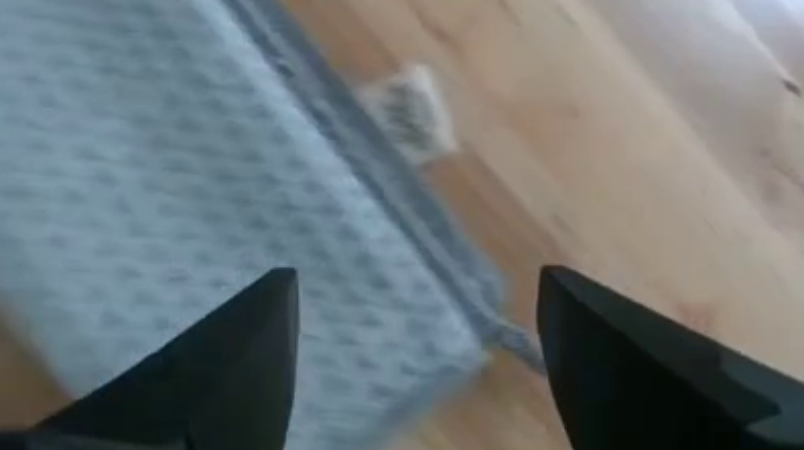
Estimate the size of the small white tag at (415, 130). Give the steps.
Real span ~ 2.6 cm
Edge pixels: (391, 76), (429, 161)
Span in pixels = sqrt((429 - 391)**2 + (161 - 76)**2) = 93 px
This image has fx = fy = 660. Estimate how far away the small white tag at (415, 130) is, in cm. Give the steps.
Depth = focal length * real span / span in pixels = 660 * 2.6 / 93 = 18.5 cm
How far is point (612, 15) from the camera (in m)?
0.202
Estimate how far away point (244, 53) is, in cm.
17.3
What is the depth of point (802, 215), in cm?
20.9
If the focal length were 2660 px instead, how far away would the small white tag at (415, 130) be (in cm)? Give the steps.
Depth = focal length * real span / span in pixels = 2660 * 2.6 / 93 = 74.4 cm
